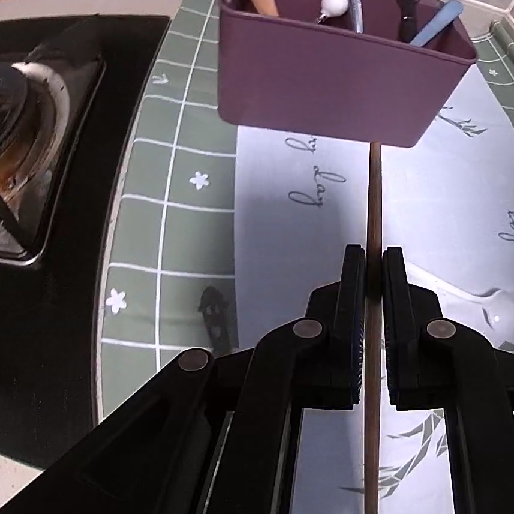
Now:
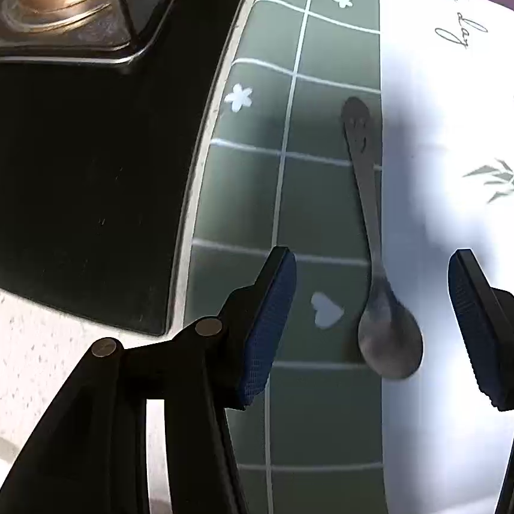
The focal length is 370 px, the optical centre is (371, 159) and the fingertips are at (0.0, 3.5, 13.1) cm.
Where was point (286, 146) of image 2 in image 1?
[158, 340]
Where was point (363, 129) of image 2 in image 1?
[219, 318]
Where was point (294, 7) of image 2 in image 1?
[154, 200]
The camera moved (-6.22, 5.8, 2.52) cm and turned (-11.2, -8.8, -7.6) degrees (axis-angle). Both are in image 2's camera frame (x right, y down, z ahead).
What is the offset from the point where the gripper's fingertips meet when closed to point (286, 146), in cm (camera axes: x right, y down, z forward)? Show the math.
Match in image 1: (158, 340)
Lens distortion: too large to triangulate
Depth by eye: about 17.3 cm
Right of the camera = (x - centre x) * depth / focal length = (286 - 371) * 17.3 / 370 = -4.0 cm
Down from the camera = (y - centre y) * depth / focal length = (146 - 159) * 17.3 / 370 = -0.6 cm
From the fingertips = (right, down, depth) - fingertips = (-4.0, -0.6, 17.3) - (0.0, 3.5, 13.1) = (-4.0, -4.1, 4.2) cm
Would closing now pinch that exact spot? no
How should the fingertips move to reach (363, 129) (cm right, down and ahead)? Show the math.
Match in image 1: (219, 318)
Lens distortion: too large to triangulate
Depth by eye: about 18.9 cm
Right of the camera = (x - centre x) * depth / focal length = (363 - 371) * 18.9 / 370 = -0.4 cm
Down from the camera = (y - centre y) * depth / focal length = (129 - 159) * 18.9 / 370 = -1.5 cm
From the fingertips = (right, down, depth) - fingertips = (-0.4, -1.5, 18.9) - (0.0, 3.5, 13.1) = (-0.4, -5.0, 5.8) cm
Would closing now pinch that exact spot? no
